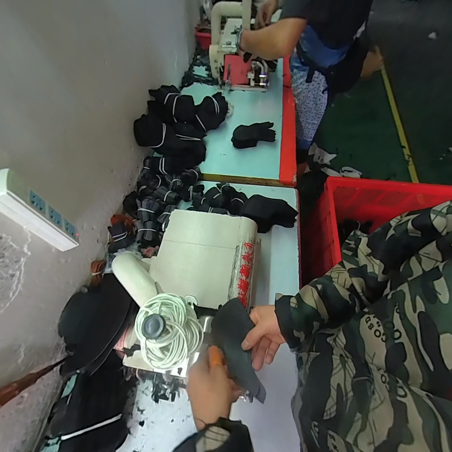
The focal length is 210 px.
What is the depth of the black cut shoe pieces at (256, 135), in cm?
82.1
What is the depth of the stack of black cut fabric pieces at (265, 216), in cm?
64.2
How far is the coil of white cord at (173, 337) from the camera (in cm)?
23.2
